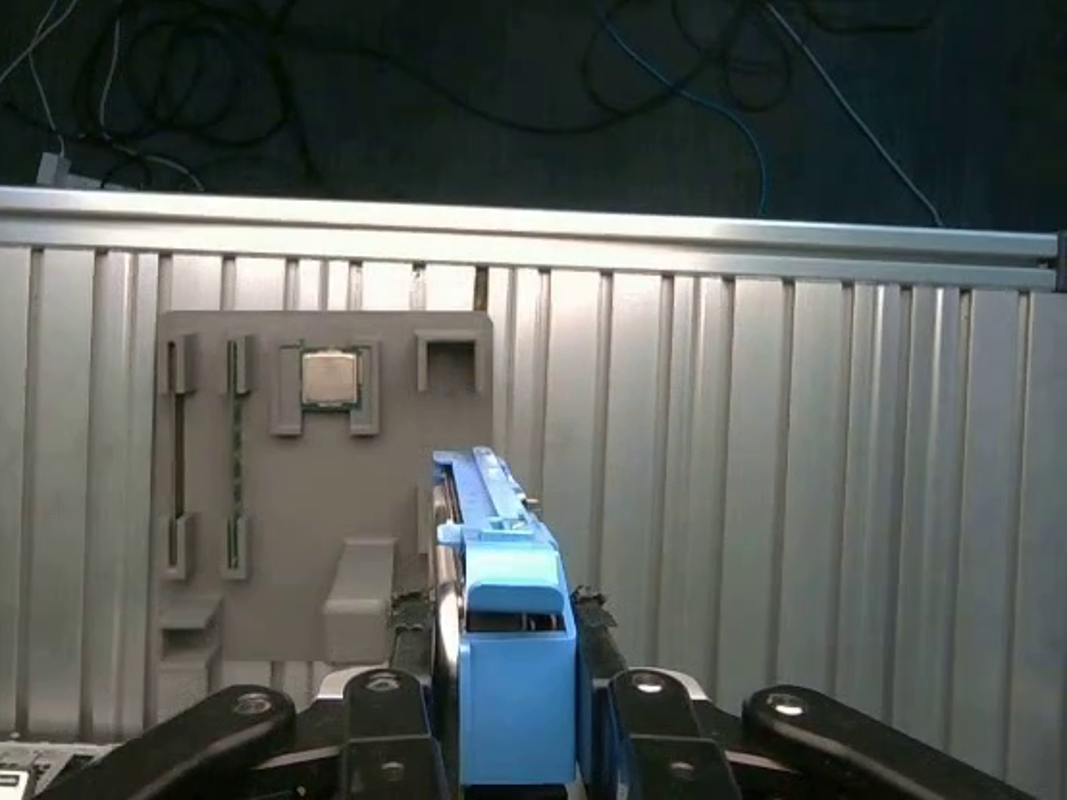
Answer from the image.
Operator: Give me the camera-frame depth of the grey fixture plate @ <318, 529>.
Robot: About 18.6 inches.
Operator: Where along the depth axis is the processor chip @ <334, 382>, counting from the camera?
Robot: About 18.1 inches.
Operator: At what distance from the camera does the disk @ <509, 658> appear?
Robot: About 5.1 inches.
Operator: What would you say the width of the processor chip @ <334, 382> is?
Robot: About 1.3 inches.
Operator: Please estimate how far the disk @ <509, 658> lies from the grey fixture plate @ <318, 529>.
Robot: About 14.2 inches.
